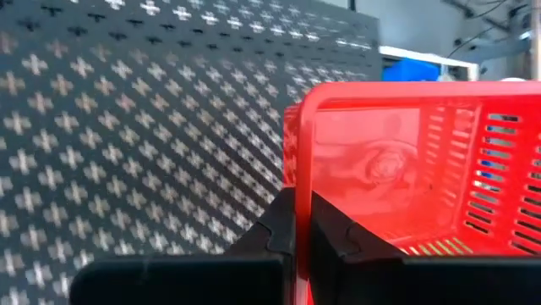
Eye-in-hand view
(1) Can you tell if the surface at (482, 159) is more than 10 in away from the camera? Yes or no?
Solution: No
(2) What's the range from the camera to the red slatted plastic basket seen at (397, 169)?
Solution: 6.7 in
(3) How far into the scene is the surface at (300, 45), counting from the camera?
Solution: 14.1 in
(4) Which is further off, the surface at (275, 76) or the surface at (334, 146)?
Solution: The surface at (275, 76)
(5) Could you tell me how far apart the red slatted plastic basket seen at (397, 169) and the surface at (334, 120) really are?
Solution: 2.1 in
